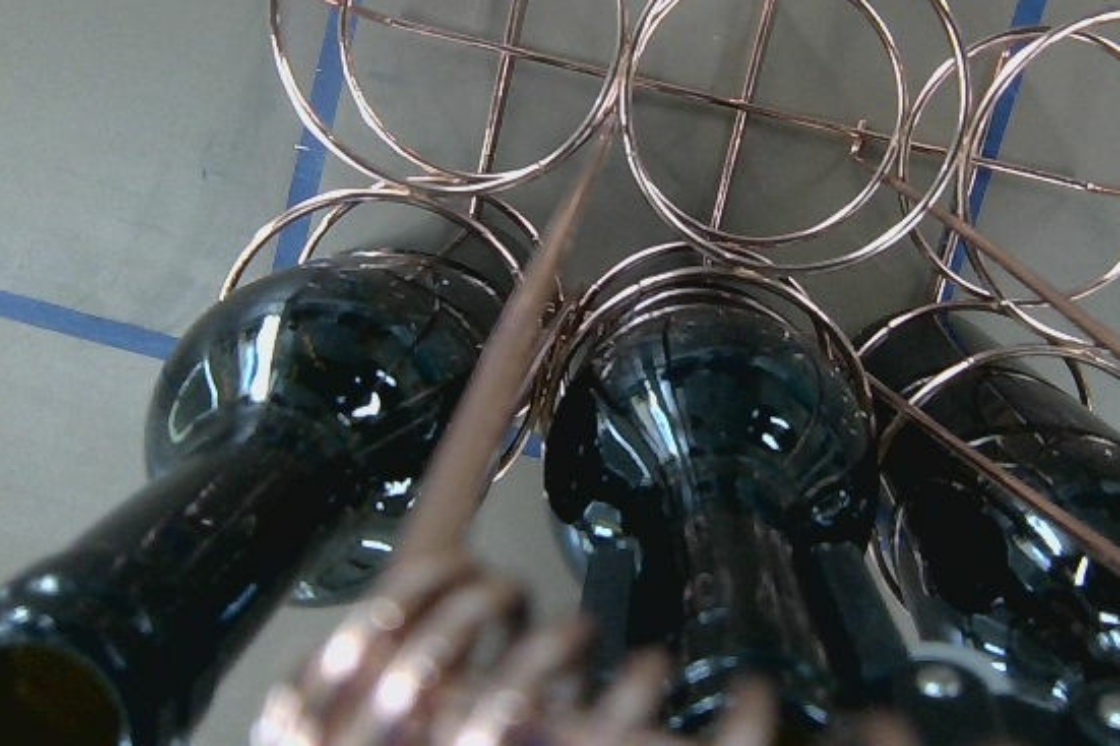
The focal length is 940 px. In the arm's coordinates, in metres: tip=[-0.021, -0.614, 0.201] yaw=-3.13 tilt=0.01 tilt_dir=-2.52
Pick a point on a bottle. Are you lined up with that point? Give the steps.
Bottle: pixel (303, 401)
Going straight down, the gripper lands at: (682, 366)
Gap right in the picture ≈ -0.075 m
Gap up in the picture ≈ 0.033 m (as if seen from straight overhead; perspective puts the point's pixel below the landing spot)
Picture right, in the arm's axes = (cos(yaw), sin(yaw)) = (cos(-3.13), sin(-3.13)) = (-1.000, -0.012)
Picture up, in the arm's axes = (-sin(yaw), cos(yaw)) = (0.012, -1.000)
Move = gap right × picture right + gap up × picture up = -0.075 × (-1.000, -0.012) + 0.033 × (0.012, -1.000) = (0.075, -0.032) m
Target = tip + move = (-0.021, -0.614) + (0.075, -0.032) = (0.054, -0.646) m
Length of the move = √(0.075² + (-0.032)²) = 0.082 m
Lined up (within 0.02 m)? 0.082 ≥ 0.02, so no
